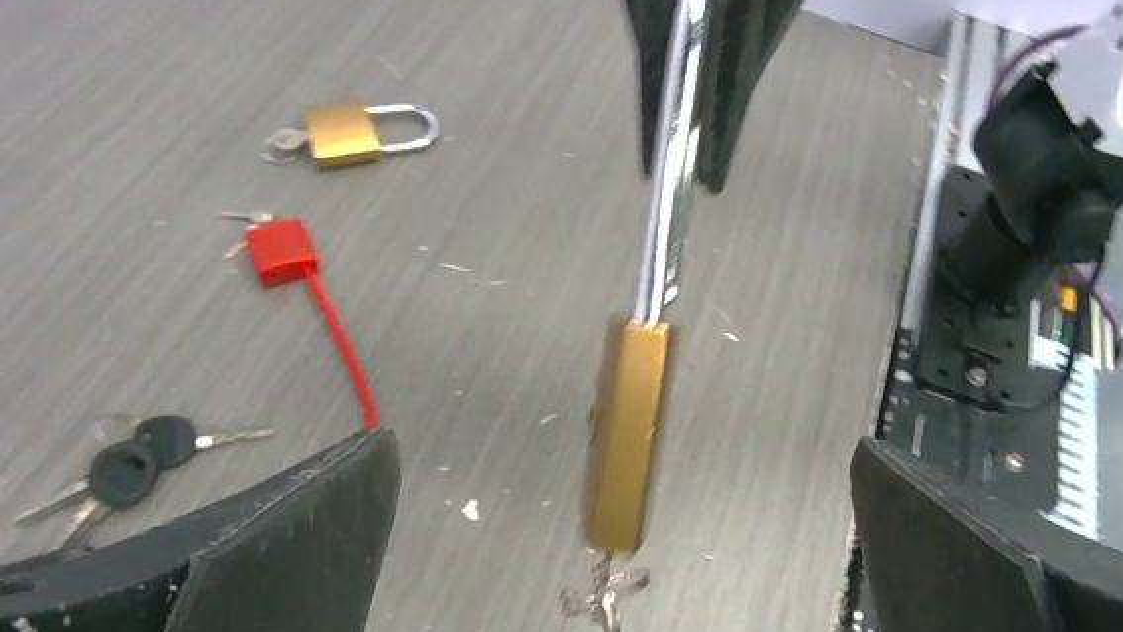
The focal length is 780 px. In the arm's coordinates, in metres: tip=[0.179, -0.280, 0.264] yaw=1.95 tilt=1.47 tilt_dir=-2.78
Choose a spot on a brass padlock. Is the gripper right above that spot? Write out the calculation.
Brass padlock: at (341, 129)
Going straight down, the gripper lands at: (622, 448)
Offset right in the picture ~ -0.158 m
Offset up in the picture ~ 0.326 m
Picture right, in the arm's axes = (cos(yaw), sin(yaw)) = (cos(1.95), sin(1.95)) = (-0.370, 0.929)
Picture up, in the arm's axes = (-sin(yaw), cos(yaw)) = (-0.929, -0.370)
Move = offset right * picture right + offset up * picture up = -0.158 * (-0.370, 0.929) + 0.326 * (-0.929, -0.370) = (-0.244, -0.267) m
Goal = tip + move = (0.179, -0.280) + (-0.244, -0.267) = (-0.065, -0.547) m
Length of the move = sqrt((-0.244)**2 + (-0.267)**2) = 0.362 m
Lined up (within 0.02 m)? 0.362 >= 0.02, so no
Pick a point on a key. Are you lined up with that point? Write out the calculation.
Key: at (173, 440)
Going straight down, the gripper lands at: (622, 448)
Offset right in the picture ~ -0.198 m
Offset up in the picture ~ 0.108 m
Picture right, in the arm's axes = (cos(yaw), sin(yaw)) = (cos(1.95), sin(1.95)) = (-0.370, 0.929)
Picture up, in the arm's axes = (-sin(yaw), cos(yaw)) = (-0.929, -0.370)
Move = offset right * picture right + offset up * picture up = -0.198 * (-0.370, 0.929) + 0.108 * (-0.929, -0.370) = (-0.027, -0.224) m
Goal = tip + move = (0.179, -0.280) + (-0.027, -0.224) = (0.152, -0.504) m
Length of the move = sqrt((-0.027)**2 + (-0.224)**2) = 0.226 m
Lined up (within 0.02 m)? 0.226 >= 0.02, so no
